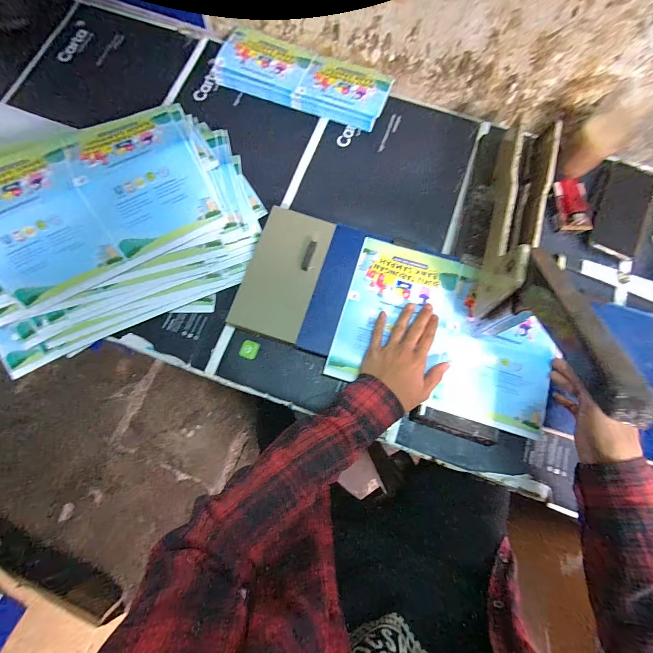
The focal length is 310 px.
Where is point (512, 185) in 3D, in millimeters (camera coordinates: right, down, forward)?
(260, -197, 434)

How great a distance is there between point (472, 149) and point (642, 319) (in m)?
0.390

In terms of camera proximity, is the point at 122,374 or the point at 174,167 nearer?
the point at 174,167

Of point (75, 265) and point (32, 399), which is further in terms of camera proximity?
point (32, 399)

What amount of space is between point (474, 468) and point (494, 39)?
65.0cm

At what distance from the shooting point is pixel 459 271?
18.61 inches

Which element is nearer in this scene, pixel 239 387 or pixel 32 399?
pixel 239 387

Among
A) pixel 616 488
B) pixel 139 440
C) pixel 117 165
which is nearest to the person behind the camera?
pixel 616 488

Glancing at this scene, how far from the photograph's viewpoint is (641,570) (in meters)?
0.289

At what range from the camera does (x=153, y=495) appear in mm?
1183

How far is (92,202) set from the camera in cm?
41.9

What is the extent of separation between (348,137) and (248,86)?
21.1 centimetres

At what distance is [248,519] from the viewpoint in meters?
0.295

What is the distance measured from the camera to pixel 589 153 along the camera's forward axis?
495 millimetres

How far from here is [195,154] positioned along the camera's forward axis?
43.3 centimetres

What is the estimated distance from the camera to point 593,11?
0.417m

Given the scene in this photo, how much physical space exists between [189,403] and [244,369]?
35.22 inches

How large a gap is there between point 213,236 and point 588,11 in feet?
1.969

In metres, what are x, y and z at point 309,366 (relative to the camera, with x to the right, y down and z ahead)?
(-0.027, 0.060, 0.474)

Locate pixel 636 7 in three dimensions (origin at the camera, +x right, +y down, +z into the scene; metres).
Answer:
(0.399, -0.410, 0.400)

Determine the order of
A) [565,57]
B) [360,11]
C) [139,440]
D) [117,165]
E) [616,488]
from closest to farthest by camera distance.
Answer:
[616,488] < [117,165] < [565,57] < [360,11] < [139,440]

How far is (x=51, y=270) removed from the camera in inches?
17.06

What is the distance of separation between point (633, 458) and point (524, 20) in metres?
0.592
